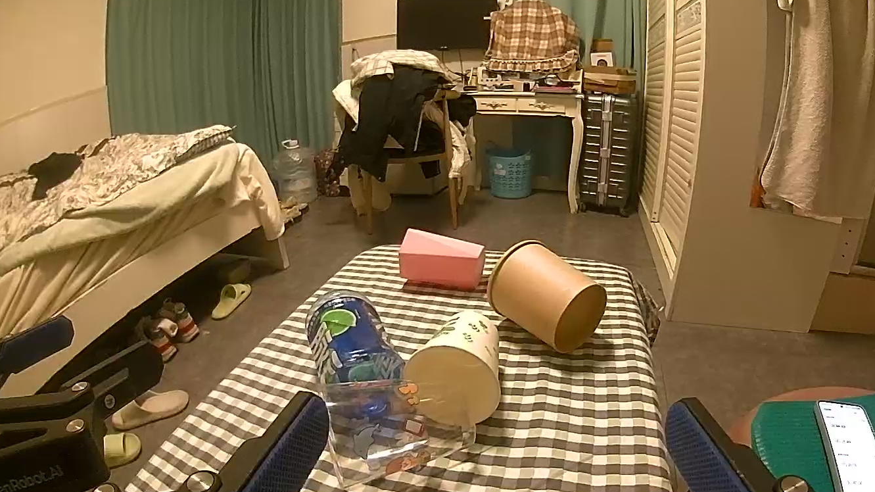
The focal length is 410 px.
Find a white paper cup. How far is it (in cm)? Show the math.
Location: (453, 371)
Endpoints: (404, 371), (498, 367)
Size in pixels = sqrt((498 - 404)^2 + (371 - 367)^2) = 94 px
True size: about 6.8 cm
Distance from the camera = focal length * true size / size in pixels = 410 * 6.8 / 94 = 29.7 cm
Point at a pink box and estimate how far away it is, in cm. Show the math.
Location: (431, 258)
Endpoints: (435, 284), (446, 236)
Size in pixels = sqrt((446 - 435)^2 + (284 - 236)^2) = 49 px
True size: about 5.8 cm
Distance from the camera = focal length * true size / size in pixels = 410 * 5.8 / 49 = 48.5 cm
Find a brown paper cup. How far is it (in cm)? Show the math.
Location: (533, 287)
Endpoints: (498, 262), (594, 331)
Size in pixels = sqrt((594 - 498)^2 + (331 - 262)^2) = 118 px
True size: about 11.3 cm
Distance from the camera = focal length * true size / size in pixels = 410 * 11.3 / 118 = 39.3 cm
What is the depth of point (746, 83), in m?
0.910
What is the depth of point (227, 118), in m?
2.608
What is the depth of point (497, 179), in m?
2.556
